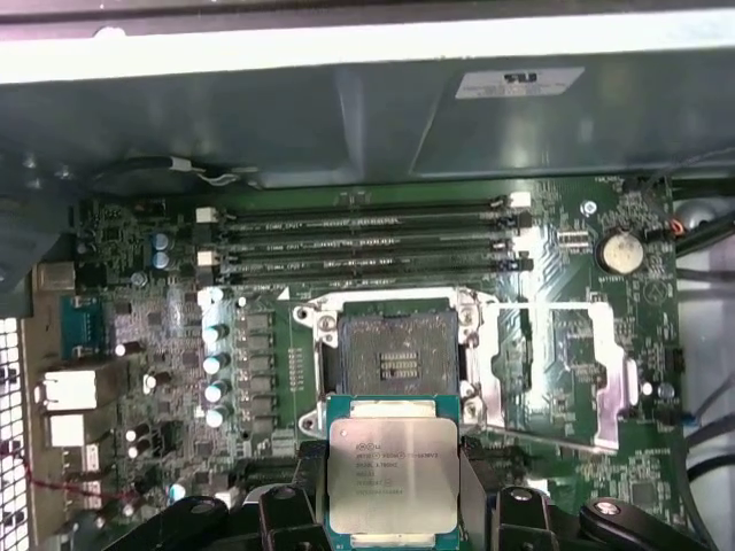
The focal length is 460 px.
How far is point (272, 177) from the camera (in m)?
0.213
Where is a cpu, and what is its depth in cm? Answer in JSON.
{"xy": [393, 475], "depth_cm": 14.9}
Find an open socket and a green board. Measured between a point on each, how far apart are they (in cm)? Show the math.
Open socket: pixel (391, 359), depth ~ 22.7 cm
Green board: pixel (643, 311), depth ~ 22.9 cm
Difference in the image plane ~ 13.1 cm
Depth difference = 22.9 - 22.7 = 0.2 cm
Straight-line distance = sqrt(difference in the image plane**2 + depth difference**2) = sqrt(13.1**2 + 0.2**2) = 13.1 cm
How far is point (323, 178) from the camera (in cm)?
21.8
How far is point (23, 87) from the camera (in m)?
0.084
